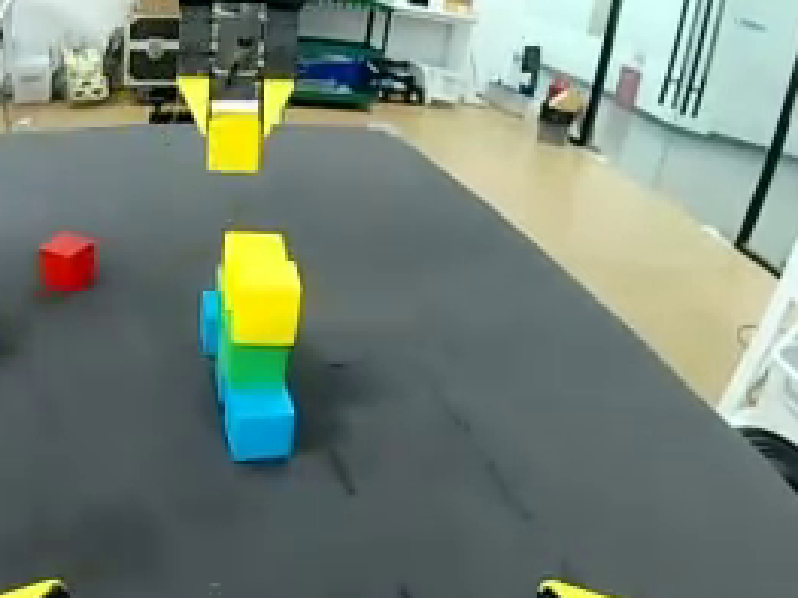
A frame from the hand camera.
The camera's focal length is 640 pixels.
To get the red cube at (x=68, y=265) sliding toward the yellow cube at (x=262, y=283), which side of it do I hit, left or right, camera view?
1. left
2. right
1
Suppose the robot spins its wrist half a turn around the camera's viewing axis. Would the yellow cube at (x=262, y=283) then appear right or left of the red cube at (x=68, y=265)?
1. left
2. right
1
